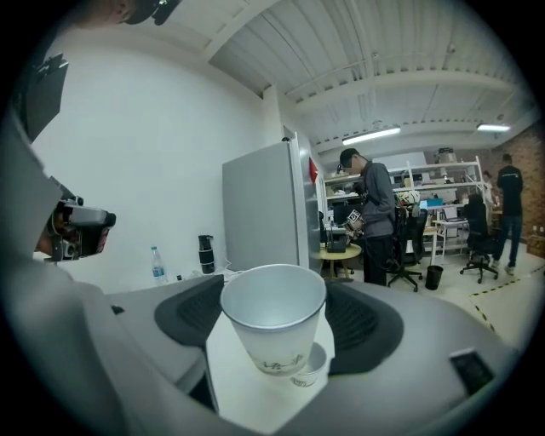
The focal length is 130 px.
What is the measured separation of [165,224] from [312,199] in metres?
0.891

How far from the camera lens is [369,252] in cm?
91.4

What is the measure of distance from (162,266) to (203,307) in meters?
0.808

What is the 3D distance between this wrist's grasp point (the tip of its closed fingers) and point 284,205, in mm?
549

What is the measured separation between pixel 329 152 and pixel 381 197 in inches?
116.09

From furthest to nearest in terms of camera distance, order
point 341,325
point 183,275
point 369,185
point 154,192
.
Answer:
point 369,185
point 183,275
point 154,192
point 341,325

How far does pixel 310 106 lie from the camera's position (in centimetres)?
168.2

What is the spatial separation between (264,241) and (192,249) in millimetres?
485

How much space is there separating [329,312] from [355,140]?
2.982m

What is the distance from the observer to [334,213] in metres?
2.817

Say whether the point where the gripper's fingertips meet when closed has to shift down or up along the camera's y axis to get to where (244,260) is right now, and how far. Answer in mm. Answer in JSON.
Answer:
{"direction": "down", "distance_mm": 233}

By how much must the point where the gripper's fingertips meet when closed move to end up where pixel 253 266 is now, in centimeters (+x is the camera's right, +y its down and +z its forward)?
(-10.7, 26.5, 64.6)

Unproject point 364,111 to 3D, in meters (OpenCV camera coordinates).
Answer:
(1.753, -1.966, 1.745)

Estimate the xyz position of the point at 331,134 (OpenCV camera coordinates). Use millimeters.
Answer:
(1450, -1948, 2678)

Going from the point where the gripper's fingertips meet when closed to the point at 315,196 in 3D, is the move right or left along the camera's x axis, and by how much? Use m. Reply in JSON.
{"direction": "right", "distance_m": 0.317}

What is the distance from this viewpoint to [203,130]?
0.837m

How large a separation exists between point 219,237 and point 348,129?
3.344 m

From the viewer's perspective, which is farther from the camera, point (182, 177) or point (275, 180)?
point (182, 177)

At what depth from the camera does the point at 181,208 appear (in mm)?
721

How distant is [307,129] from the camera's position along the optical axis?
2488 mm

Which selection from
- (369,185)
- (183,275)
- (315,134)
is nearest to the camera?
(183,275)

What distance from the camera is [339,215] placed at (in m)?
2.751

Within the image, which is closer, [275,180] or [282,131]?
[275,180]

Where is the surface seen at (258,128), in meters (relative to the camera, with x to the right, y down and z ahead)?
(-0.161, -1.035, 1.362)

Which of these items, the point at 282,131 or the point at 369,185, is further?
the point at 282,131

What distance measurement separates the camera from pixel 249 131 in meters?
1.238

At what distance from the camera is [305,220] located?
1.908 feet
